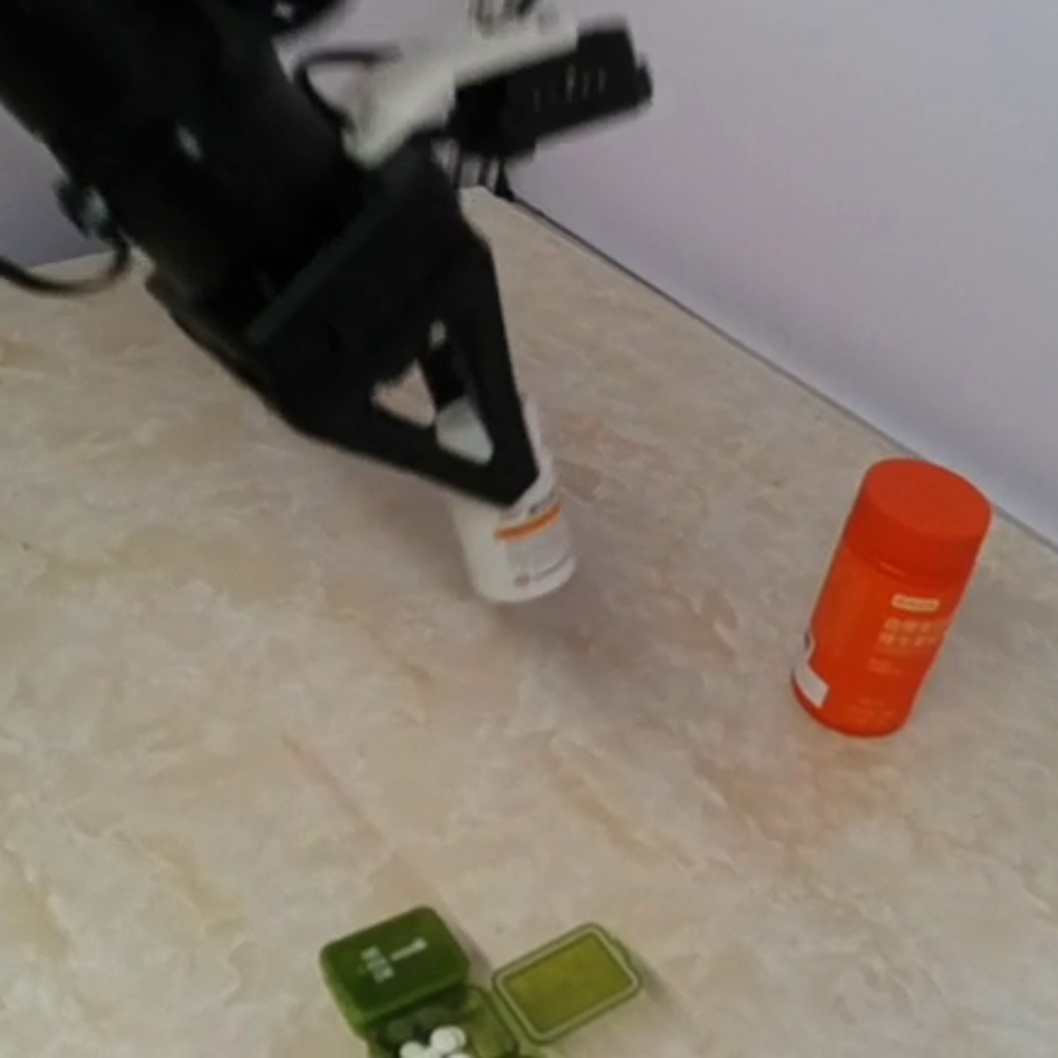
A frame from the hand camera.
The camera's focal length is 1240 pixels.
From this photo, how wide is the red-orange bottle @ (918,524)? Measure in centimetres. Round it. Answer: about 5 centimetres
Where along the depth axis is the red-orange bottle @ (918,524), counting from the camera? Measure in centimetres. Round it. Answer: about 45 centimetres
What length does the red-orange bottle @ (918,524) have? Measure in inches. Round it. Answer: about 5 inches
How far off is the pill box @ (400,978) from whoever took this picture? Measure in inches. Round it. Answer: about 14 inches
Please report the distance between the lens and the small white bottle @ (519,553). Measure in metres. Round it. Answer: about 0.37 metres
